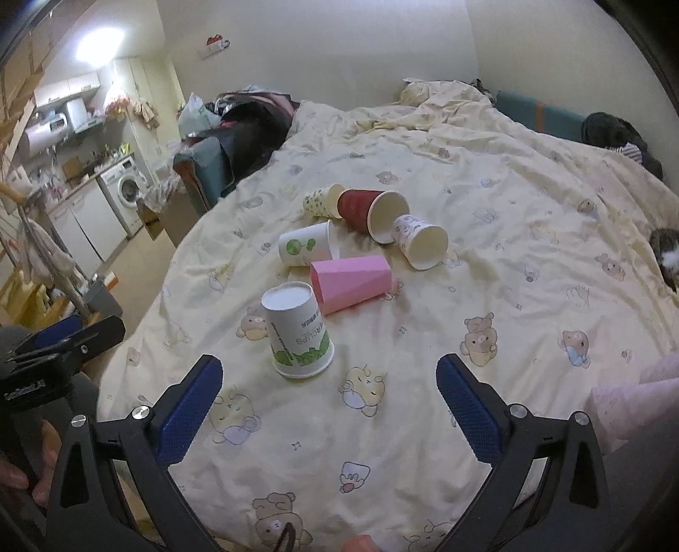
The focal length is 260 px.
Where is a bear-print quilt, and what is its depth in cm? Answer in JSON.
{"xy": [548, 294], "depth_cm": 26.4}
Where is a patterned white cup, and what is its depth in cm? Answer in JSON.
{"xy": [423, 242], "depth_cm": 33.9}
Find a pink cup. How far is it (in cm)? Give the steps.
Position in the image: (343, 282)
Opposite edges: (344, 258), (359, 302)
Apparent size = sqrt((359 - 344)^2 + (302 - 258)^2) = 46 px
Actual size: about 5.7 cm
Distance from the camera = focal length * actual size / apparent size = 260 * 5.7 / 46 = 32.2 cm
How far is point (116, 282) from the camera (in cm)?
157.9
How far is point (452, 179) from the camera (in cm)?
50.0
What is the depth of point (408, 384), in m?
0.24
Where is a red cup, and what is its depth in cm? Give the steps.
Position in the image: (354, 204)
Opposite edges: (350, 226), (362, 189)
Apparent size = sqrt((362 - 350)^2 + (226 - 189)^2) = 39 px
Actual size: about 6.7 cm
Distance from the camera = focal length * actual size / apparent size = 260 * 6.7 / 39 = 44.7 cm
